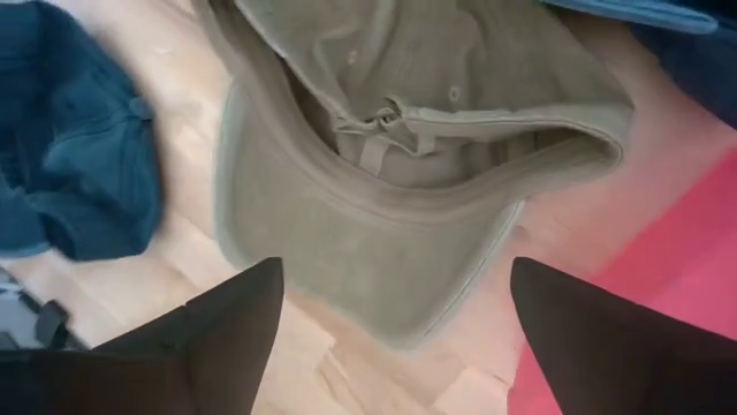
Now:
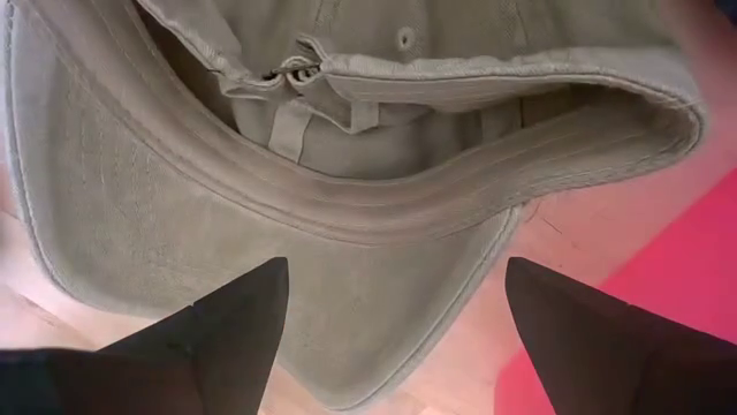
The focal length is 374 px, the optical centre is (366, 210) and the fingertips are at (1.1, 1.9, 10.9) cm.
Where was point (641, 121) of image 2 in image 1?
[597, 147]
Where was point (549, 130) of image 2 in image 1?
[548, 153]
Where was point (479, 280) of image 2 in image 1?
[496, 251]
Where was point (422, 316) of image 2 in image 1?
[457, 281]
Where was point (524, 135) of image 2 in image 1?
[533, 156]
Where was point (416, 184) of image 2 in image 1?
[459, 189]
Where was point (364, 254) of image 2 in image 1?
[422, 239]
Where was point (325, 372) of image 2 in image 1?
[390, 326]
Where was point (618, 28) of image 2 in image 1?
[592, 89]
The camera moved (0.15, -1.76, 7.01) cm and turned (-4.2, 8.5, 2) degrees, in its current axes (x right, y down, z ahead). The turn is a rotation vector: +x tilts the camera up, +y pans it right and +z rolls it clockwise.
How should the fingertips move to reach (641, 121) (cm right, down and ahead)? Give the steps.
Match in image 1: (597, 147)
Lens distortion: small
Corrected for the turn = (597, 147) rotated by (4.2, -8.5, -2) degrees = (527, 118)
Disparity in x = 527 - 641 = -114 px
Pixels from centre = 527 - 366 = 161 px
Depth = (focal length * move right - pixels from centre * move ahead) / disparity = (374 * 0.15 - 161 * 7.01) / (-114) = (56.1 - 1128.61) / (-114) = -1072.51 / (-114) = 9.4 cm
Right of the camera = (x - centre x) * depth / focal length = (641 - 366) * 9.4 / 374 = 6.9 cm
Down from the camera = (y - centre y) * depth / focal length = (121 - 210) * 9.4 / 374 = -2.2 cm
Offset = (right, down, depth) - fingertips = (6.9, -2.2, 9.4) - (1.1, 1.9, 10.9) = (5.8, -4.1, -1.5) cm
Between the fingers? no
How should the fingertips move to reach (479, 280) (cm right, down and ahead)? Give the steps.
Match in image 1: (496, 251)
Lens distortion: small
Corrected for the turn = (496, 251) rotated by (4.2, -8.5, -2) degrees = (437, 219)
Disparity in y = 219 - 280 = -61 px
Pixels from centre = 219 - 210 = 9 px
Depth = (focal length * move down - pixels from centre * move ahead) / disparity = (374 * (-1.76) - 9 * 7.01) / (-61) = (-658.24 - 63.09) / (-61) = -721.33 / (-61) = 11.8 cm
Right of the camera = (x - centre x) * depth / focal length = (479 - 366) * 11.8 / 374 = 3.6 cm
Down from the camera = (y - centre y) * depth / focal length = (280 - 210) * 11.8 / 374 = 2.2 cm
Offset = (right, down, depth) - fingertips = (3.6, 2.2, 11.8) - (1.1, 1.9, 10.9) = (2.5, 0.3, 0.9) cm
Between the fingers? maybe
